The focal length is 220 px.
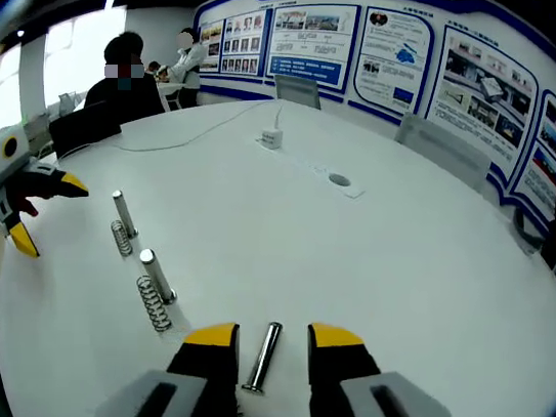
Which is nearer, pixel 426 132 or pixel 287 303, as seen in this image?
pixel 287 303

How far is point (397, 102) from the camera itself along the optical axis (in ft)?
5.071

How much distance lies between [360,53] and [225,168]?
2059 mm

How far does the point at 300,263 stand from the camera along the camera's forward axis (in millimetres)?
211

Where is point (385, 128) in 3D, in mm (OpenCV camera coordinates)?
(995, -758, 1739)

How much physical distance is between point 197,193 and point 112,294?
177 mm

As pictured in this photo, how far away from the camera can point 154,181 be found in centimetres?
29.7

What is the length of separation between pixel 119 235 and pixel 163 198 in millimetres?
87

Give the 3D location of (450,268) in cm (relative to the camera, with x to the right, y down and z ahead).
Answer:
(24.7, 8.0, 22.7)

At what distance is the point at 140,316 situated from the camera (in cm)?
13.7

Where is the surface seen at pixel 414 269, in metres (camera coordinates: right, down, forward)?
(0.168, 0.072, 0.220)

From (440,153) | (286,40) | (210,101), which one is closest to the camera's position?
(440,153)

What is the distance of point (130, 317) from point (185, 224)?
0.123 metres

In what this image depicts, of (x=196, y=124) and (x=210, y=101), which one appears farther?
(x=210, y=101)

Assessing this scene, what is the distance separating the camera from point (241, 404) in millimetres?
99

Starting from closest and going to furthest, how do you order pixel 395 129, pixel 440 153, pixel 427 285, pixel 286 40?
pixel 427 285, pixel 440 153, pixel 395 129, pixel 286 40

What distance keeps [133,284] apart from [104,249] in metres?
0.068

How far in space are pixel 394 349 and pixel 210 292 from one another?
17.3 cm

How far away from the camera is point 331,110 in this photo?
2.078 meters

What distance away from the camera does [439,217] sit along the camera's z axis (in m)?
0.336

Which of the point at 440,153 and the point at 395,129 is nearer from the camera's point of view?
the point at 440,153

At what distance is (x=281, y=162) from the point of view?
1.298 ft

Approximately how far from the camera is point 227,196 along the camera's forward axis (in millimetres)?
288
